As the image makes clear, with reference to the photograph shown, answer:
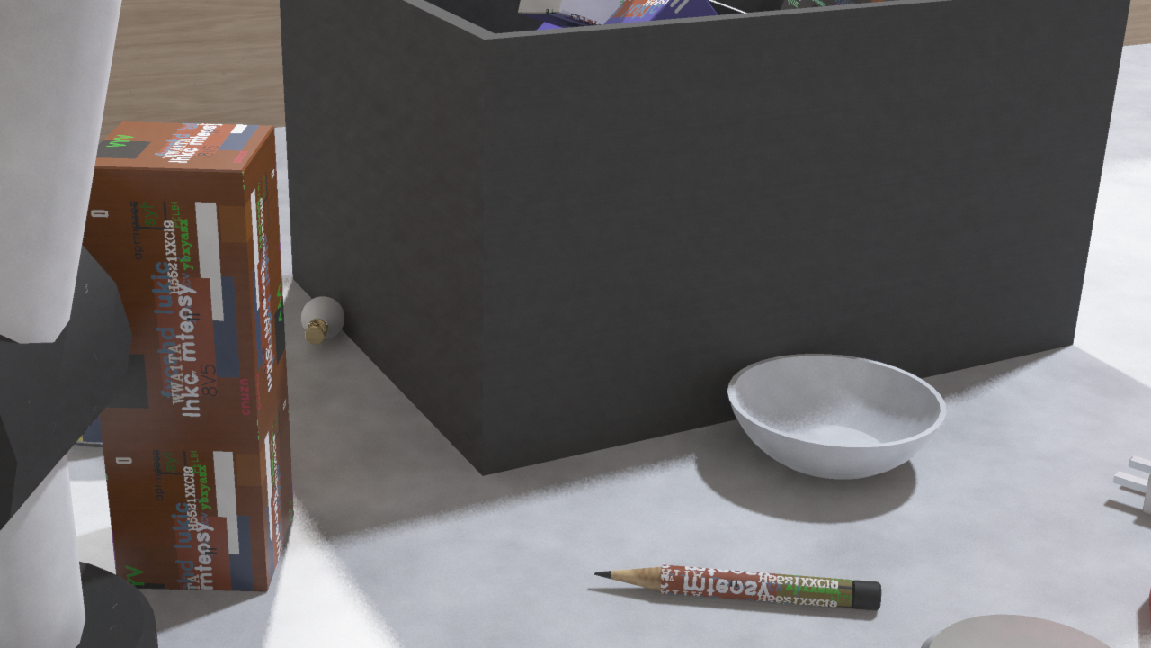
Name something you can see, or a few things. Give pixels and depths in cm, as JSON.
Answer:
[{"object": "box", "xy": [195, 355], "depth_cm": 62.0}, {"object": "bulb", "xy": [322, 319], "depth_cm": 90.0}]

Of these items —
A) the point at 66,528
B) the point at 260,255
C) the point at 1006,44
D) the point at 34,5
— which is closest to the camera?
the point at 34,5

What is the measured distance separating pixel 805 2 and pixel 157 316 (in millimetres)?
515

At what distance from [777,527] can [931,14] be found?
282 millimetres

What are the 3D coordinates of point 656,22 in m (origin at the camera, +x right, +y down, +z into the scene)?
(0.039, -0.143, 0.725)

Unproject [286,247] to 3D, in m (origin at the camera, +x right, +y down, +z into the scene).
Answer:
(-0.201, -0.053, 1.063)

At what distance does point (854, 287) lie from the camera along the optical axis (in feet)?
2.755

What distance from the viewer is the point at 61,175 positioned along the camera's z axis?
1.574ft

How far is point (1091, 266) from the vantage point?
1072 millimetres

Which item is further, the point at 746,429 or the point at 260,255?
the point at 746,429

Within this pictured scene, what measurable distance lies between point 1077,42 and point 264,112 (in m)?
0.733

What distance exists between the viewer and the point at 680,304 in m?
0.787

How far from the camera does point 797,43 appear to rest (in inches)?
30.03

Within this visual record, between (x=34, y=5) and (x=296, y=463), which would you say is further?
(x=296, y=463)

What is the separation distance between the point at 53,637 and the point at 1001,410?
52.6 centimetres

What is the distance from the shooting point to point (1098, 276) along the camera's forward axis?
3.459 ft

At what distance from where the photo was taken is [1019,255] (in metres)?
0.892

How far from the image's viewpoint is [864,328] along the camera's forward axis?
33.62 inches
